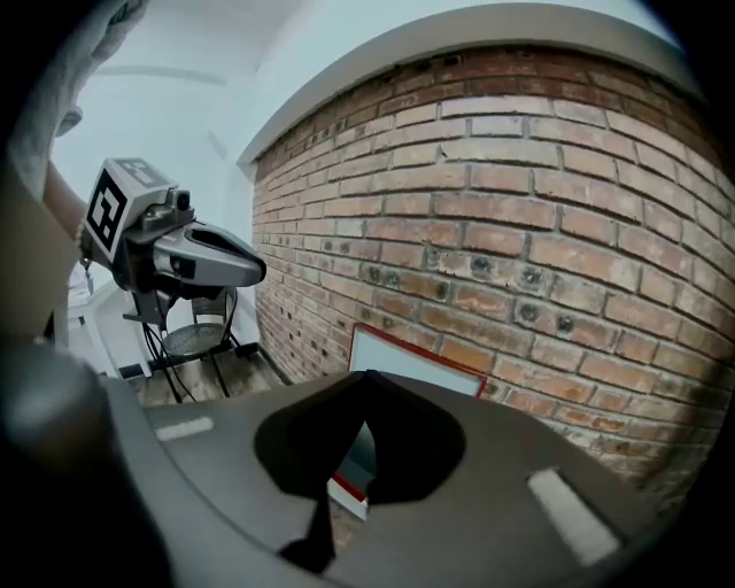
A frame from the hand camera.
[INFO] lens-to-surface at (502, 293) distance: 0.28 m
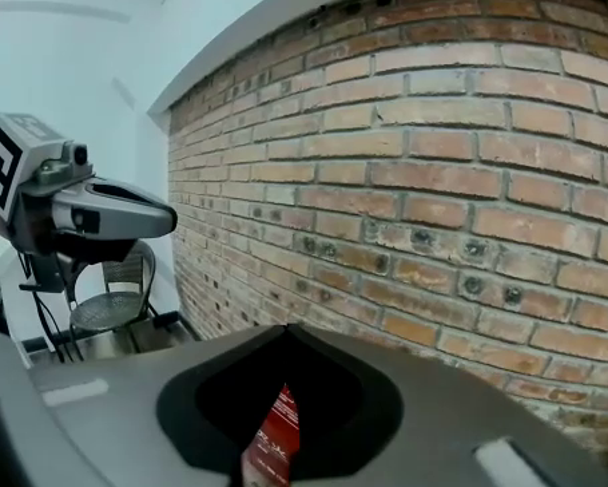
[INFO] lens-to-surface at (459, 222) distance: 0.30 m
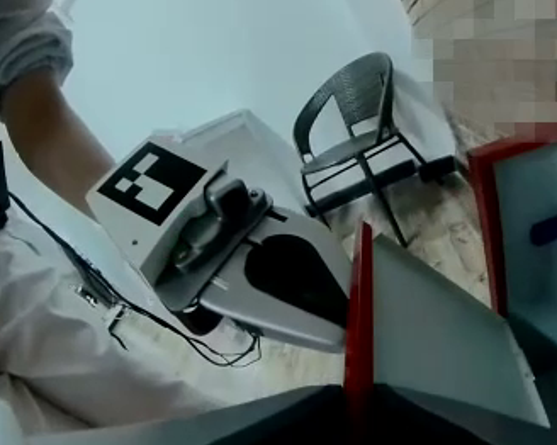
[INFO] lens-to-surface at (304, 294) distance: 0.16 m
